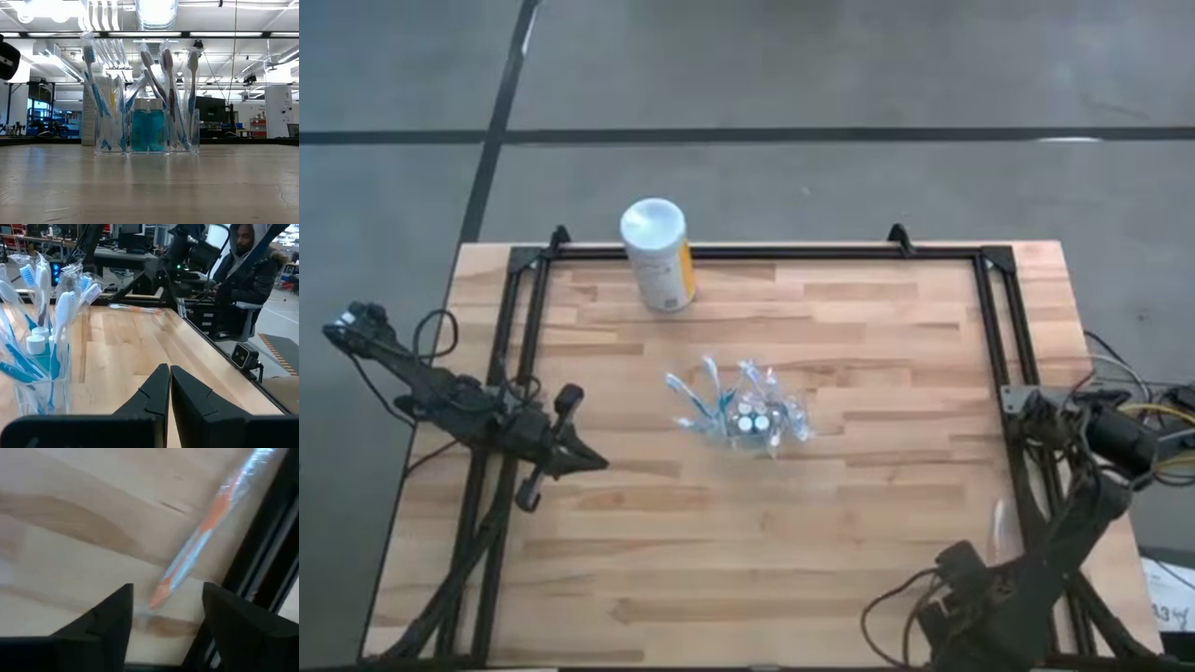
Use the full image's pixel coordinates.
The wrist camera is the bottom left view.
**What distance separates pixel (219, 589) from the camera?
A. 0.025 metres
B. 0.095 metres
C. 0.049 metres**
B

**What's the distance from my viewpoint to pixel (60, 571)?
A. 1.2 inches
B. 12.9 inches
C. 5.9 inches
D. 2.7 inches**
C

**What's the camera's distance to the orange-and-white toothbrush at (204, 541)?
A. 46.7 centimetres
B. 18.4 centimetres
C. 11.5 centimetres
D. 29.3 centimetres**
B

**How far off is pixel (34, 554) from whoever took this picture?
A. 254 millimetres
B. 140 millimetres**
B

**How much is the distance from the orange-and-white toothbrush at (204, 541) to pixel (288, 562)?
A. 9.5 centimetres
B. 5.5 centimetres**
A

